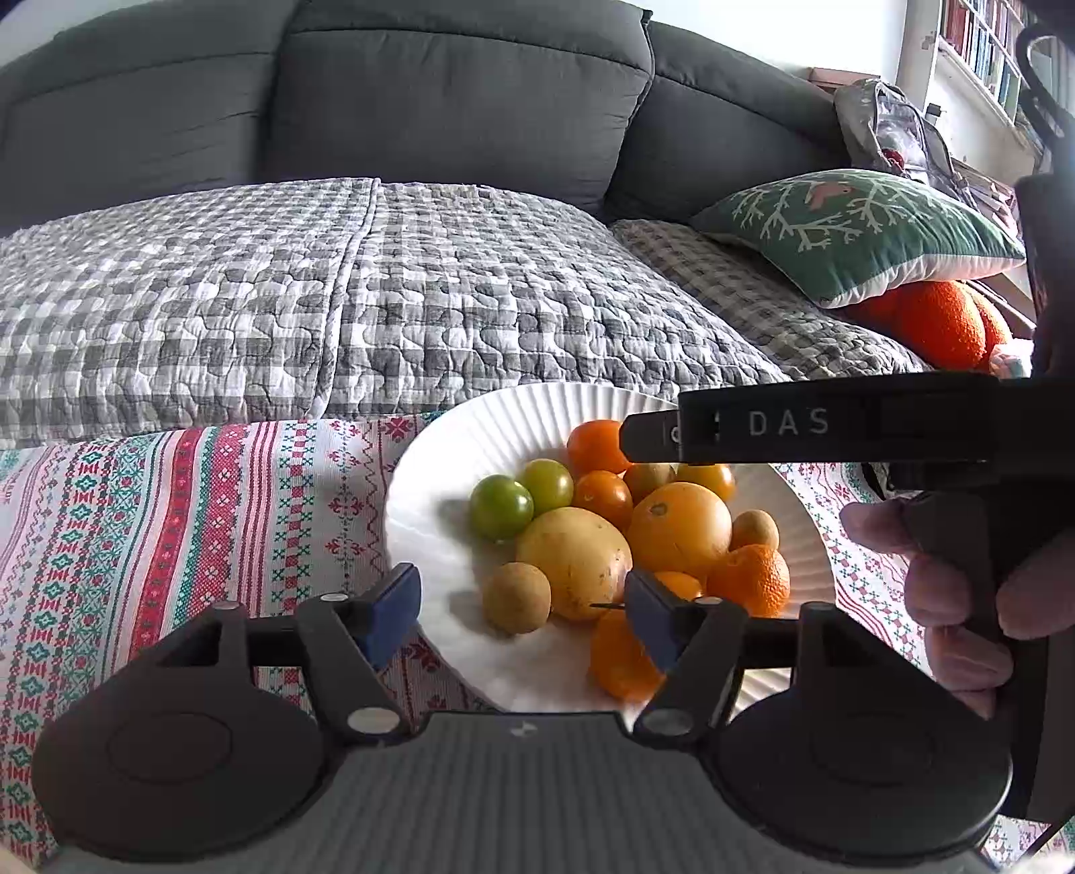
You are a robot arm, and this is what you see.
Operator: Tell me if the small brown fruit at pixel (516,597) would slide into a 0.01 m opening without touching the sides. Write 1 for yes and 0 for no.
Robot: 0
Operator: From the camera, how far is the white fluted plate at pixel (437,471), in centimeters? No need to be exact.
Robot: 23
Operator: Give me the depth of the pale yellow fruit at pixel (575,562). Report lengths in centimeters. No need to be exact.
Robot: 19
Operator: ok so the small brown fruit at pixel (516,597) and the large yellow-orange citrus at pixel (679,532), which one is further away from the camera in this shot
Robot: large yellow-orange citrus
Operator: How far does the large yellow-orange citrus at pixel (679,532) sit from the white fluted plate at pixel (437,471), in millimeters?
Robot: 111
